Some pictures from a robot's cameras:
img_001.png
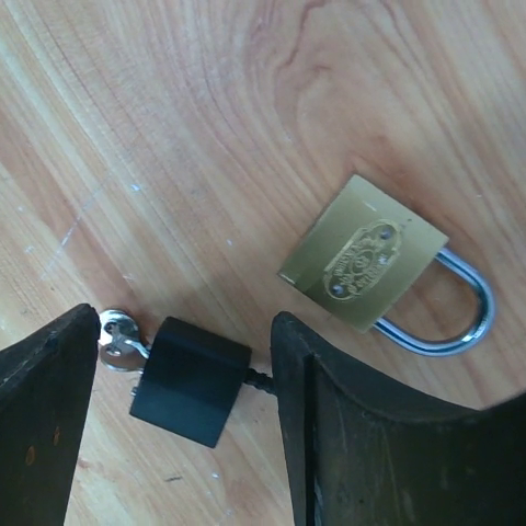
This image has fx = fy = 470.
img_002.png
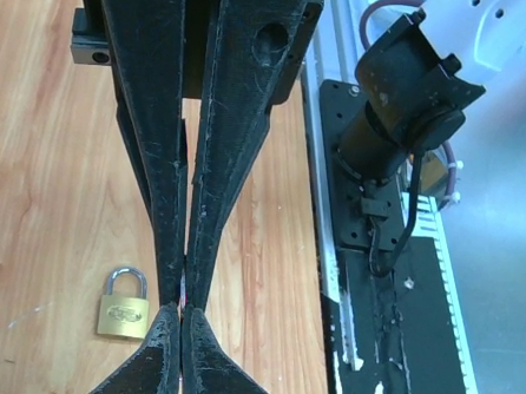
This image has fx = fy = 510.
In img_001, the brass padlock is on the right.
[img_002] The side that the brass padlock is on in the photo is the left.
